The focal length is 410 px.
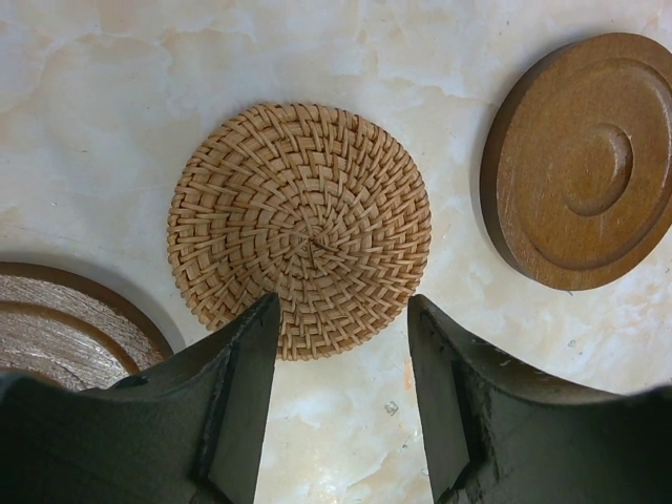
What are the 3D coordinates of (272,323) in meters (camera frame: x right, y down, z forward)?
(-0.023, 0.024, 0.138)

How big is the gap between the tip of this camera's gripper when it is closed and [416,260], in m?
0.037

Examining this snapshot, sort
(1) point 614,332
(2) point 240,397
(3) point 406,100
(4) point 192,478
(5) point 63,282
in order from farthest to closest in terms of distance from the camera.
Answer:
(1) point 614,332 → (3) point 406,100 → (5) point 63,282 → (2) point 240,397 → (4) point 192,478

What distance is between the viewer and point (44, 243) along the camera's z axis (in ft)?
0.430

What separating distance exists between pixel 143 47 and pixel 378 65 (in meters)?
0.078

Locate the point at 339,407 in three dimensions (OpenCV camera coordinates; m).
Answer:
(-0.001, 0.069, 0.181)

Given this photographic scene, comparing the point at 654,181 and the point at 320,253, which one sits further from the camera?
the point at 654,181

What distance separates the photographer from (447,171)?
166 mm

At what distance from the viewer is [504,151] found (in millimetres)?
160

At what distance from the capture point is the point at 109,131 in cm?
12.8

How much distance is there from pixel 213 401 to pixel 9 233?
10.1 centimetres

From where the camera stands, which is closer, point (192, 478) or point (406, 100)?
point (192, 478)

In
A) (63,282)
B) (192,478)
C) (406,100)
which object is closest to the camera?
(192,478)

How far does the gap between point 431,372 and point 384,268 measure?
60 millimetres

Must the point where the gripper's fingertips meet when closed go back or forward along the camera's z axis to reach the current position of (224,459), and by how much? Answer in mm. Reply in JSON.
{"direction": "back", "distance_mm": 65}

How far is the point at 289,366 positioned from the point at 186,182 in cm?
8.3

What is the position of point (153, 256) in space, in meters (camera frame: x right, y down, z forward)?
(-0.065, 0.001, 0.142)

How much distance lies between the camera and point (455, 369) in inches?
3.35

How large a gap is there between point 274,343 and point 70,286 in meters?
0.067

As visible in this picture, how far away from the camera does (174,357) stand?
0.296 feet

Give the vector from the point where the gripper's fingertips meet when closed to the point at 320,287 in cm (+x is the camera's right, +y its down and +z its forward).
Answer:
(-0.9, -0.6, 0.8)

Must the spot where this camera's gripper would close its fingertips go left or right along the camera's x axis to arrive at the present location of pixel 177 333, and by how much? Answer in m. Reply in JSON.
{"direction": "left", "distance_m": 0.061}

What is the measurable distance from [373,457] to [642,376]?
0.168 m

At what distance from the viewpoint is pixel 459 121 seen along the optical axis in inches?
6.36

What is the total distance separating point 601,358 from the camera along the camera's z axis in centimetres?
22.2

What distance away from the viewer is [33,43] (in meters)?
0.117

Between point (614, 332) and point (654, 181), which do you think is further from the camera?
point (614, 332)
